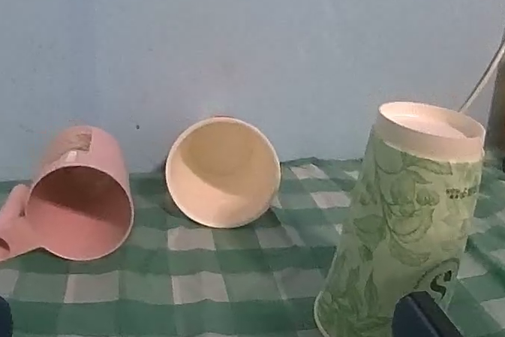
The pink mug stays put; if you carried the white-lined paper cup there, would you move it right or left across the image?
left
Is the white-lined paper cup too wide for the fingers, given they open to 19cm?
no
